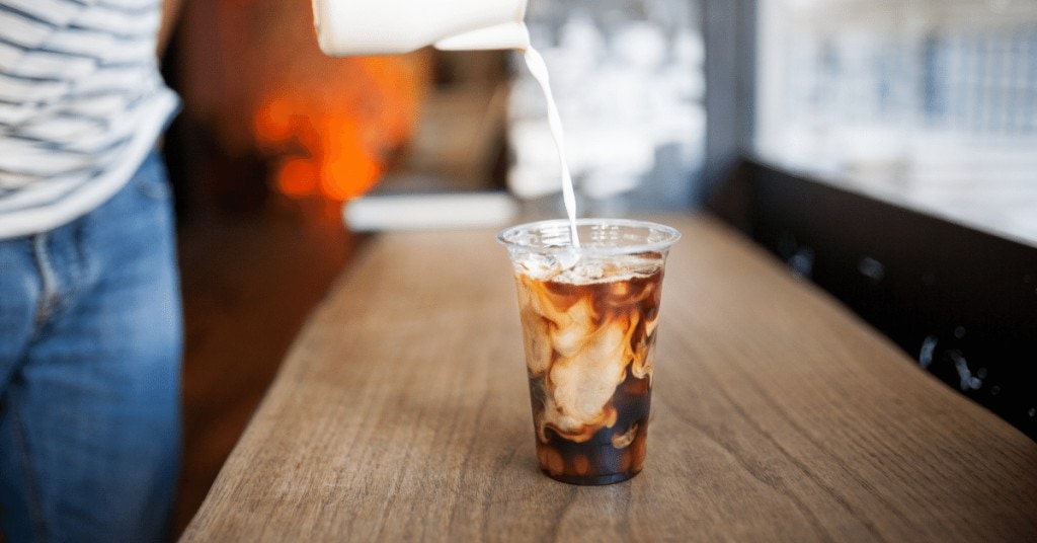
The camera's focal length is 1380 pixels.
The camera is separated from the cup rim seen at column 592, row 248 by 28in.
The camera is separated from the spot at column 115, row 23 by 36in.
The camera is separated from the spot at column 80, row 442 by 38in.
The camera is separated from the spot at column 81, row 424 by 38in.
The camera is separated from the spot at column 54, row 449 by 38in.
